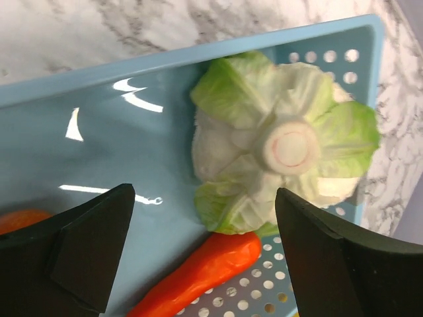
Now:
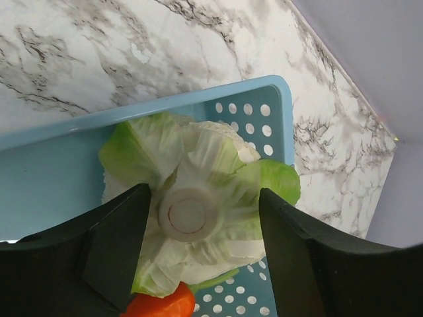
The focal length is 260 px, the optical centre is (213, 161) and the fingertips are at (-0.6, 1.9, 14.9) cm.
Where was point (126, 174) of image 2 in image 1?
[220, 113]
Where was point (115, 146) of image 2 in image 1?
[211, 86]
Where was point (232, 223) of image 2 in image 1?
[327, 159]
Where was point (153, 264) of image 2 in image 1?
[246, 201]
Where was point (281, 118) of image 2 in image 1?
[370, 63]
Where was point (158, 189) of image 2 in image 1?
[258, 125]
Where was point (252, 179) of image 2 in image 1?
[345, 118]
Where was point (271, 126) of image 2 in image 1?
[356, 72]
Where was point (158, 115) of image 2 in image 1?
[253, 55]
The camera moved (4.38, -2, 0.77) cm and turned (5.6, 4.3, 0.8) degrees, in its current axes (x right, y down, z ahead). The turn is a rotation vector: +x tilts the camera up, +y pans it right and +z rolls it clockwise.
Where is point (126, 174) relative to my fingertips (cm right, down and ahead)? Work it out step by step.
Match in image 1: (220, 113)
Lens distortion: small
Without the rotation = (220, 113) rotated by (-5.6, -4.3, -0.8) degrees = (200, 139)
Parallax in x = 200 - 126 = 74 px
Pixels from centre = 200 - 213 = -13 px
Depth = (focal length * move right - pixels from centre * move ahead) / parallax = (260 * 4.38 - (-13) * 0.77) / 74 = (1138.8 - (-10.01)) / 74 = 1148.81 / 74 = 15.5 cm
Right of the camera = (x - centre x) * depth / focal length = (126 - 213) * 15.5 / 260 = -5.2 cm
Down from the camera = (y - centre y) * depth / focal length = (174 - 161) * 15.5 / 260 = 0.8 cm
Offset = (right, down, depth) - fingertips = (-5.2, 0.8, 15.5) - (-0.6, 1.9, 14.9) = (-4.6, -1.1, 0.6) cm
Between the fingers? maybe
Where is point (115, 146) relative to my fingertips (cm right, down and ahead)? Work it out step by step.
Match in image 1: (211, 86)
Lens distortion: small
Without the rotation = (211, 86) rotated by (-5.6, -4.3, -0.8) degrees = (191, 113)
Parallax in x = 191 - 115 = 76 px
Pixels from centre = 191 - 213 = -22 px
Depth = (focal length * move right - pixels from centre * move ahead) / parallax = (260 * 4.38 - (-22) * 0.77) / 76 = (1138.8 - (-16.94)) / 76 = 1155.74 / 76 = 15.2 cm
Right of the camera = (x - centre x) * depth / focal length = (115 - 213) * 15.2 / 260 = -5.7 cm
Down from the camera = (y - centre y) * depth / focal length = (146 - 161) * 15.2 / 260 = -0.9 cm
Offset = (right, down, depth) - fingertips = (-5.7, -0.9, 15.2) - (-0.6, 1.9, 14.9) = (-5.1, -2.8, 0.3) cm
Between the fingers? no
